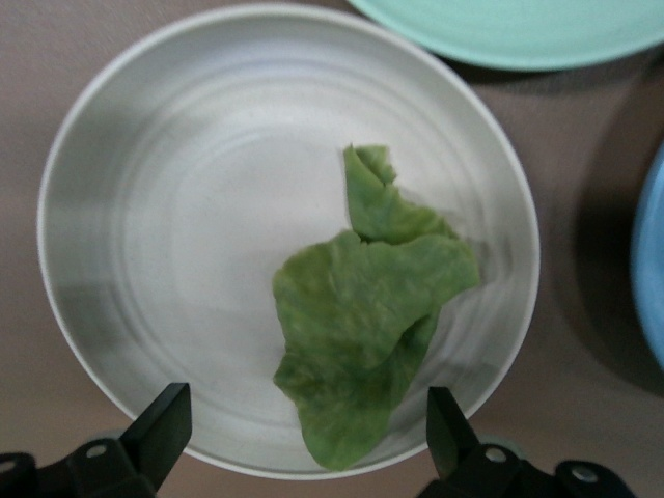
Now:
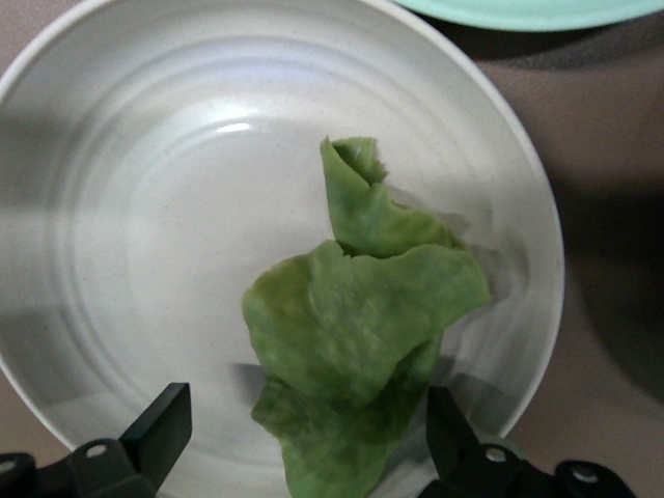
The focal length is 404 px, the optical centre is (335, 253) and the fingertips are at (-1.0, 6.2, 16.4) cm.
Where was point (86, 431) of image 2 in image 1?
[129, 390]
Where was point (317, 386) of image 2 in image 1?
[333, 352]
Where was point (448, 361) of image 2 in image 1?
[443, 336]
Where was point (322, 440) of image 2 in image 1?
[335, 400]
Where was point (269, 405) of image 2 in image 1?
[289, 371]
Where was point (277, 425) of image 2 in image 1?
[295, 389]
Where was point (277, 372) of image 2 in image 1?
[300, 341]
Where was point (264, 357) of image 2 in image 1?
[289, 328]
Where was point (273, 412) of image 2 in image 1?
[292, 377]
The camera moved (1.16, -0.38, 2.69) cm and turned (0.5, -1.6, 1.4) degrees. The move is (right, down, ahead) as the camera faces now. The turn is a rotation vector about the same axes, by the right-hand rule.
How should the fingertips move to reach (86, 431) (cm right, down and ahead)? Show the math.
Same point in image 1: (129, 390)
Lens distortion: small
Without the rotation = (129, 390) rotated by (-0.5, 1.6, -1.4) degrees = (146, 397)
Parallax in x = 146 − 86 = 60 px
Pixels from centre = 146 − 335 = -189 px
Depth = (focal length × move right − pixels from centre × move ahead) ÷ parallax = (404 × 1.16 − (-189) × 2.69) ÷ 60 = (468.64 − (-508.41)) ÷ 60 = 977.05 ÷ 60 = 16.3 cm
Right of the camera ≈ -10.2 cm
Down from the camera ≈ 7.3 cm
Offset = (right, down, depth) − fingertips = (-10.2, 7.3, 16.3) − (-1.0, 6.2, 16.4) = (-9.2, 1.1, -0.1) cm
Between the fingers? no
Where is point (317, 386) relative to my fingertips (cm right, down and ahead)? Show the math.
Same point in image 1: (333, 352)
Lens distortion: small
Without the rotation = (333, 352) rotated by (-0.5, 1.6, -1.4) degrees = (347, 356)
Parallax in x = 347 − 317 = 30 px
Pixels from centre = 347 − 335 = 12 px
Depth = (focal length × move right − pixels from centre × move ahead) ÷ parallax = (404 × 1.16 − 12 × 2.69) ÷ 30 = (468.64 − 32.28) ÷ 30 = 436.36 ÷ 30 = 14.5 cm
Right of the camera = (x − centre x) × depth ÷ focal length = (317 − 335) × 14.5 ÷ 404 = -0.6 cm
Down from the camera = (y − centre y) × depth ÷ focal length = (386 − 253) × 14.5 ÷ 404 = 4.8 cm
Offset = (right, down, depth) − fingertips = (-0.6, 4.8, 14.5) − (-1.0, 6.2, 16.4) = (0.4, -1.4, -1.9) cm
Between the fingers? maybe
